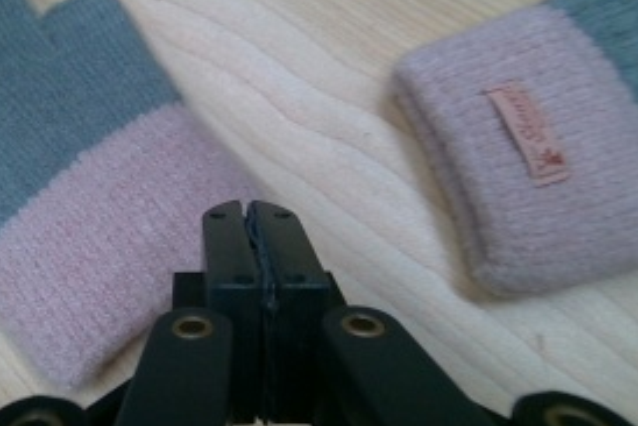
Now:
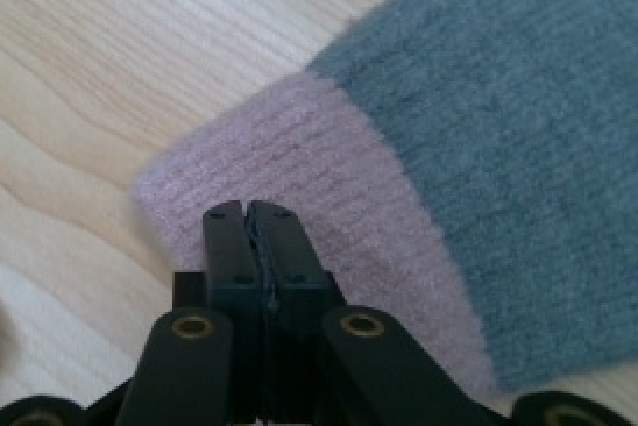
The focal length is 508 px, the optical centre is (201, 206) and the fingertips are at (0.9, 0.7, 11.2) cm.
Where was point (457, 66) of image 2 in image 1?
out of view
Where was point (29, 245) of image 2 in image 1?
[300, 155]
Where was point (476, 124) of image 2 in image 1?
out of view
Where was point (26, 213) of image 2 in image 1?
[298, 131]
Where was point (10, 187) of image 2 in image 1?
[283, 111]
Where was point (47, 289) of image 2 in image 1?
[316, 187]
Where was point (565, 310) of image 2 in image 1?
out of view
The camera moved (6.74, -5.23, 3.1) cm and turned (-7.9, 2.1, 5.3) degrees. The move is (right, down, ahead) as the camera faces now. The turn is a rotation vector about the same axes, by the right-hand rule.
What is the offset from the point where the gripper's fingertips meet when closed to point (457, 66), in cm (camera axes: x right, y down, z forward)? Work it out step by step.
Match in image 1: out of view, so can't triangulate
Depth ~ 10.4 cm
Right of the camera = (x - centre x) * depth / focal length = (457 - 201) * 10.4 / 508 = 5.2 cm
Down from the camera = (y - centre y) * depth / focal length = (66 - 206) * 10.4 / 508 = -2.9 cm
Offset = (right, down, depth) - fingertips = (5.2, -2.9, 10.4) - (0.9, 0.7, 11.2) = (4.3, -3.6, -0.8) cm
Would closing now pinch that exact spot? no
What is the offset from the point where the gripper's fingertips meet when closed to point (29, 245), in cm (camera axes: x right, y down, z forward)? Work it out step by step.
Match in image 1: (300, 155)
Lens distortion: small
Without the rotation = (300, 155) rotated by (7.9, -2.1, -5.3) degrees = (275, 75)
Parallax in x = 275 - 29 = 246 px
Pixels from centre = 275 - 201 = 74 px
Depth = (focal length * move right - pixels from centre * move ahead) / parallax = (508 * 6.74 - 74 * 3.1) / 246 = (3423.92 - 229.4) / 246 = 3194.52 / 246 = 13.0 cm
Right of the camera = (x - centre x) * depth / focal length = (29 - 201) * 13.0 / 508 = -4.4 cm
Down from the camera = (y - centre y) * depth / focal length = (245 - 206) * 13.0 / 508 = 1.0 cm
Offset = (right, down, depth) - fingertips = (-4.4, 1.0, 13.0) - (0.9, 0.7, 11.2) = (-5.3, 0.3, 1.8) cm
Would closing now pinch that exact spot? no
